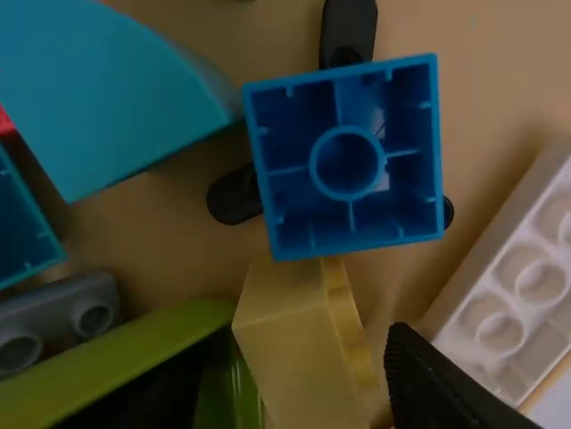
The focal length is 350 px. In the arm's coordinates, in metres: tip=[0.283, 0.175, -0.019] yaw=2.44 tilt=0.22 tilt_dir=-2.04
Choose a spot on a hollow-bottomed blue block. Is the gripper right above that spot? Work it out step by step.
Hollow-bottomed blue block: at (345, 138)
Where the gripper would land: (294, 344)
Gap right in the image ≈ 0.010 m
Gap up in the image ≈ 0.054 m
Image right, in the arm's axes = (cos(yaw), sin(yaw)) = (cos(2.44), sin(2.44)) = (-0.764, 0.645)
Image up, in the arm's axes = (-sin(yaw), cos(yaw)) = (-0.645, -0.764)
Move = gap right * image right + gap up * image up = 0.010 * (-0.764, 0.645) + 0.054 * (-0.645, -0.764) = (-0.042, -0.035) m
New position = tip + move = (0.283, 0.175) + (-0.042, -0.035) = (0.241, 0.140) m
Distance to move = sqrt((-0.042)^2 + (-0.035)^2) = 0.055 m
Lined up (within 0.02 m)? 0.055 >= 0.02, so no
